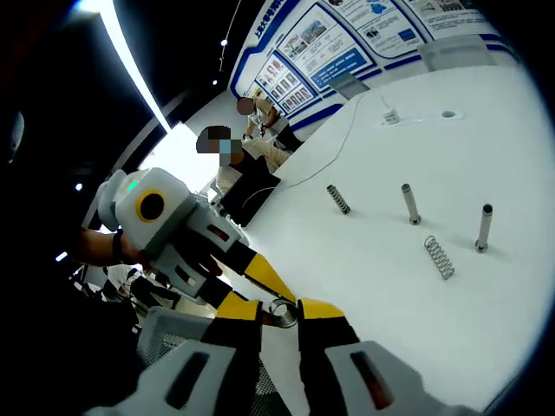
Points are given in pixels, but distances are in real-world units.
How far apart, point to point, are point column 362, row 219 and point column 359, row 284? 0.109m
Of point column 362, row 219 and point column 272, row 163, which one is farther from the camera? point column 272, row 163
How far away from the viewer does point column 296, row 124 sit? 3.523m
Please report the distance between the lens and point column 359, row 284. 0.194m
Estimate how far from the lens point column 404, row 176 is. 0.253m
